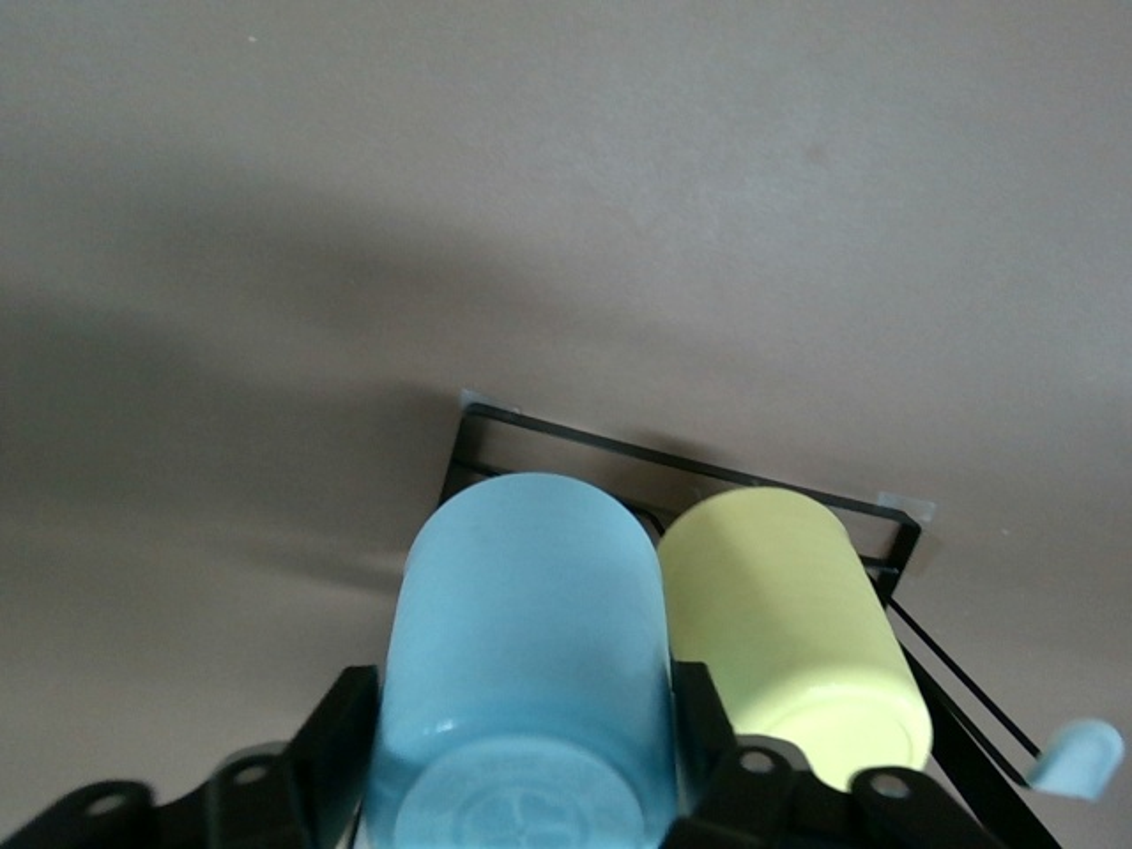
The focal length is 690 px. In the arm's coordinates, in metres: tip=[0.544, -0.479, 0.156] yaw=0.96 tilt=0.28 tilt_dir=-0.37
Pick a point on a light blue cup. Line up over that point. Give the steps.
Light blue cup: pixel (524, 726)
Going straight down, the gripper lands at: (524, 445)
Gap right in the picture ≈ 0.000 m
Gap up in the picture ≈ 0.027 m, after correcting for the viewing angle (in raw pixels, the point is below the landing spot)
Picture right, in the arm's axes = (cos(yaw), sin(yaw)) = (cos(0.96), sin(0.96)) = (0.574, 0.819)
Picture up, in the arm's axes = (-sin(yaw), cos(yaw)) = (-0.819, 0.574)
Move = gap right * picture right + gap up * picture up = 0.000 * (0.574, 0.819) + 0.027 * (-0.819, 0.574) = (-0.022, 0.015) m
Goal = tip + move = (0.544, -0.479) + (-0.022, 0.015) = (0.522, -0.464) m
Length of the move = sqrt((-0.022)^2 + 0.015^2) = 0.027 m
Lined up before moving (within 0.02 m)? 0.027 >= 0.02, so no
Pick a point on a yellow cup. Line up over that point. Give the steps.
Yellow cup: pixel (772, 602)
Going straight down, the gripper lands at: (524, 445)
Gap right in the picture ≈ 0.078 m
Gap up in the picture ≈ -0.012 m
Picture right, in the arm's axes = (cos(yaw), sin(yaw)) = (cos(0.96), sin(0.96)) = (0.574, 0.819)
Picture up, in the arm's axes = (-sin(yaw), cos(yaw)) = (-0.819, 0.574)
Move = gap right * picture right + gap up * picture up = 0.078 * (0.574, 0.819) + (-0.012) * (-0.819, 0.574) = (0.055, 0.057) m
Goal = tip + move = (0.544, -0.479) + (0.055, 0.057) = (0.599, -0.422) m
Length of the move = sqrt(0.055^2 + 0.057^2) = 0.079 m
Lined up before moving (within 0.02 m)? 0.079 >= 0.02, so no
